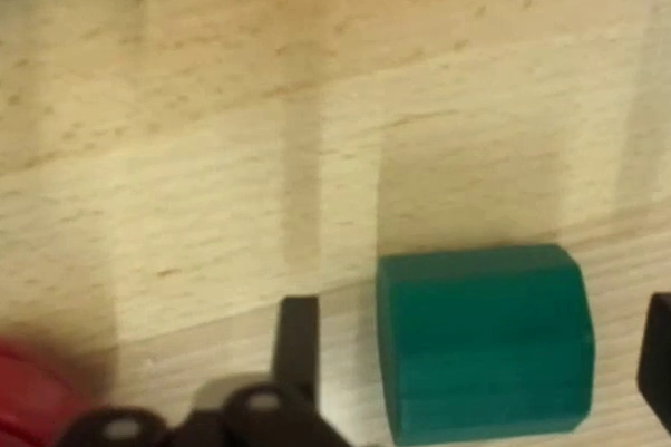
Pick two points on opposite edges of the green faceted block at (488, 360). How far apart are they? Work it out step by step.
Real span: about 3.8 cm
Edges: (478, 248), (495, 438)
Apparent span = sqrt((495 - 478)^2 + (438 - 248)^2) = 191 px
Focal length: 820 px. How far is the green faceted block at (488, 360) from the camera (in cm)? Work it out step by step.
Depth = focal length * real span / apparent span = 820 * 3.8 / 191 = 16.3 cm
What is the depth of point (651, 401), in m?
0.166
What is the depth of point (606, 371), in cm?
19.4
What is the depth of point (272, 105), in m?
0.165
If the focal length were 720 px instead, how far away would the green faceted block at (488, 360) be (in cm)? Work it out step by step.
Depth = focal length * real span / apparent span = 720 * 3.8 / 191 = 14.3 cm
